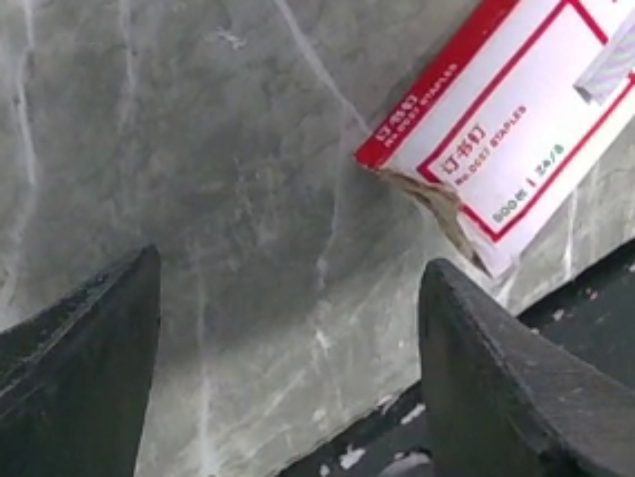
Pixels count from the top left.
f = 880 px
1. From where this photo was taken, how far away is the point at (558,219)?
The camera is 19.0 cm from the point at (558,219).
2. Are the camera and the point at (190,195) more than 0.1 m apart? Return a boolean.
True
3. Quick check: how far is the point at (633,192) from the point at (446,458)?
10.3 cm
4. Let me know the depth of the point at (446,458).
Maybe 11.8 cm.
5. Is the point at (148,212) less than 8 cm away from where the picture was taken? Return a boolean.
False
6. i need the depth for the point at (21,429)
The point at (21,429) sits about 8.4 cm away.
